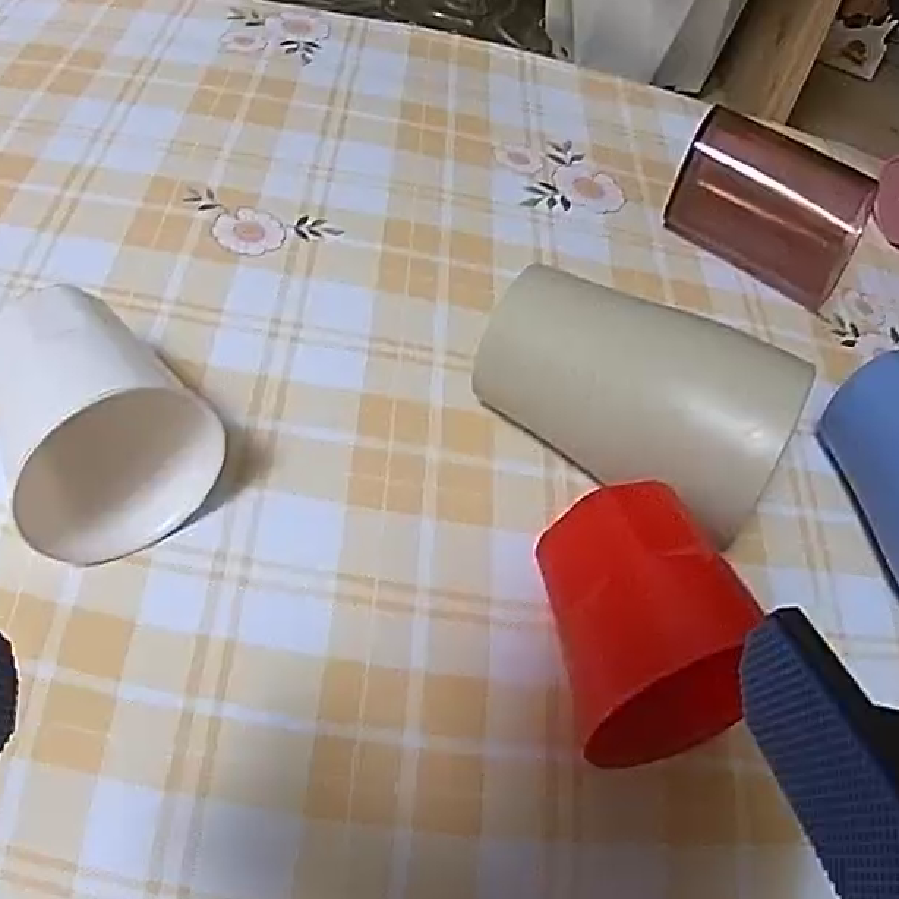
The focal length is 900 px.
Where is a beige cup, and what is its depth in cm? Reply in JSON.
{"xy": [636, 388], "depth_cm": 27.3}
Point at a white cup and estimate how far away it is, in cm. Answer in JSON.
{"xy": [114, 448], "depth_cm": 24.3}
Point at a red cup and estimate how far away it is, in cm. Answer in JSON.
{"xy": [652, 606], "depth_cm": 21.9}
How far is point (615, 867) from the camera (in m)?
0.218
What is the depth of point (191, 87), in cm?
44.1
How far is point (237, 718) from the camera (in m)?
0.234
